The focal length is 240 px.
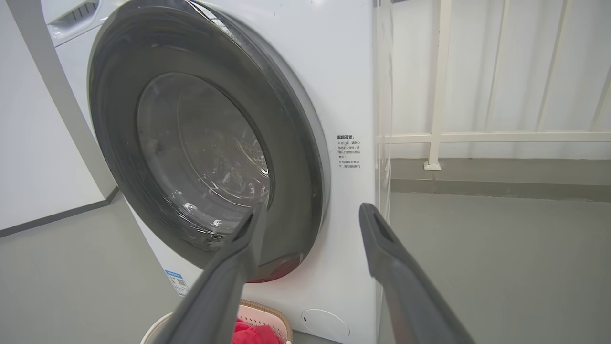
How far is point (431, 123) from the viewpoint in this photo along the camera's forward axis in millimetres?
913

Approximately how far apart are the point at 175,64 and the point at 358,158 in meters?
0.271

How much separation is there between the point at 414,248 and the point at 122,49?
2.676 ft

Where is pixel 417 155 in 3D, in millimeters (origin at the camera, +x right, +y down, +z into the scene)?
(498, -84, 1034)

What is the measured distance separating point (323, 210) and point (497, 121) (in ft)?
3.149

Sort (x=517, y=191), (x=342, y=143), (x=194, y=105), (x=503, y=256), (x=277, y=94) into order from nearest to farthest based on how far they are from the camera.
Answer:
(x=277, y=94) < (x=342, y=143) < (x=194, y=105) < (x=503, y=256) < (x=517, y=191)

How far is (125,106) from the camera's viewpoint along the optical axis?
0.373 metres

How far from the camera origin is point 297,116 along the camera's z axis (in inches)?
10.01

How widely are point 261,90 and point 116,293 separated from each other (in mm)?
858

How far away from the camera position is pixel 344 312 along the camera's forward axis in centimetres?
42.0

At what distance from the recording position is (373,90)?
253mm

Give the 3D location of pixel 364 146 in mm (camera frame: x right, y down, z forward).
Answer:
(71, -33, 280)

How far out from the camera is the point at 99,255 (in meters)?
0.914

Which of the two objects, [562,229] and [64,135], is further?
[64,135]

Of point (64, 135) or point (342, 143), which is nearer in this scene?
point (342, 143)

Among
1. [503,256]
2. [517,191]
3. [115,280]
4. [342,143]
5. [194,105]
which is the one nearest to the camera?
[342,143]

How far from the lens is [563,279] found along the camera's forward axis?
0.550 meters

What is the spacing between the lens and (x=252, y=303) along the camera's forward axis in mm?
476

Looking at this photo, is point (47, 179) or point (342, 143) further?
point (47, 179)

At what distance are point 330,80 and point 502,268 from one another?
27.84 inches

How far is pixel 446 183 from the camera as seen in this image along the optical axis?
37.00 inches

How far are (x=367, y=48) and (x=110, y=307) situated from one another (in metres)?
0.937

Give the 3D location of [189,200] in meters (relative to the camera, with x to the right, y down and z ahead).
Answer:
(-0.238, 0.053, 0.473)
